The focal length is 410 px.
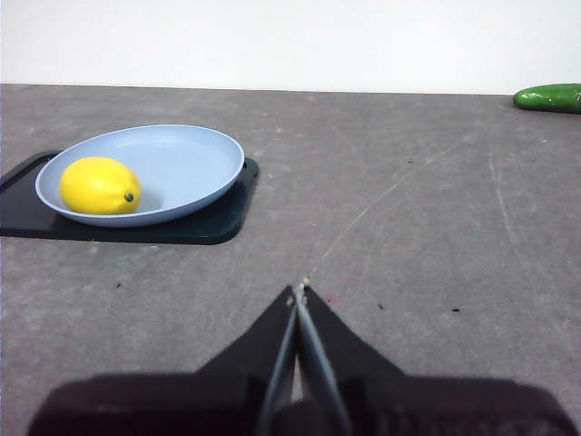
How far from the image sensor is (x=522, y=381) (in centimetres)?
24.4

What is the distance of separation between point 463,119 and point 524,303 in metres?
0.390

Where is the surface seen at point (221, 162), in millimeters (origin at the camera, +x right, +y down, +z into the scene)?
(-83, -59, 446)

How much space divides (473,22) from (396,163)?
0.350 metres

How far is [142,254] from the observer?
1.132 feet

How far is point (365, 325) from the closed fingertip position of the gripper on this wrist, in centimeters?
16.9

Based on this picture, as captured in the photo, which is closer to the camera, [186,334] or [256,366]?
[256,366]

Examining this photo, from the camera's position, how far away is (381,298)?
30.1cm

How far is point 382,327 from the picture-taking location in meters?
0.279

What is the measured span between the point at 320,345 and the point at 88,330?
242 mm

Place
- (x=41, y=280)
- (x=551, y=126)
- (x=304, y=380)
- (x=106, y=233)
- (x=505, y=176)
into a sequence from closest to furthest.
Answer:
(x=304, y=380) < (x=41, y=280) < (x=106, y=233) < (x=505, y=176) < (x=551, y=126)

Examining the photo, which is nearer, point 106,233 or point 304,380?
point 304,380

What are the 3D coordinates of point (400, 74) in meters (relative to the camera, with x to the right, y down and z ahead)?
(0.179, -0.249, 0.716)

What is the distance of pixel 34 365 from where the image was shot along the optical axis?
253 mm

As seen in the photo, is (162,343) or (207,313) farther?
(207,313)

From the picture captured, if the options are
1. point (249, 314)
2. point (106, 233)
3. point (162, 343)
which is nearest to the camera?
point (162, 343)

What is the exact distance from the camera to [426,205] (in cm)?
40.9

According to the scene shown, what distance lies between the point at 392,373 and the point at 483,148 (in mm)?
511

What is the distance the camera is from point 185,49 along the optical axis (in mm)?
714

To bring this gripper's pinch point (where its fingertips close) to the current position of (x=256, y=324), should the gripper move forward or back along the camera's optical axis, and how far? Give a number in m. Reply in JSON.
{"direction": "back", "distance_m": 0.023}

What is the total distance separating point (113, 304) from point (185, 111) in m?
0.419

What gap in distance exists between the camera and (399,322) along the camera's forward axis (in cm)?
28.2

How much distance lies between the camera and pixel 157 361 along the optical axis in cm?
25.6

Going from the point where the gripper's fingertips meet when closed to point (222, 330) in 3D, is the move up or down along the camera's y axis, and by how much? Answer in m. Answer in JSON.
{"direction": "down", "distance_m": 0.047}

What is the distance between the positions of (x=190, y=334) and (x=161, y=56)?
1.967 feet

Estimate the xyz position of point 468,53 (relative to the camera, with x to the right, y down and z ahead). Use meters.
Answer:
(0.287, -0.275, 0.690)

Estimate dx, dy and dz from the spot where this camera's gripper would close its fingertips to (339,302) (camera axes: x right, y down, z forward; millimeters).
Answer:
(30, 33, 175)
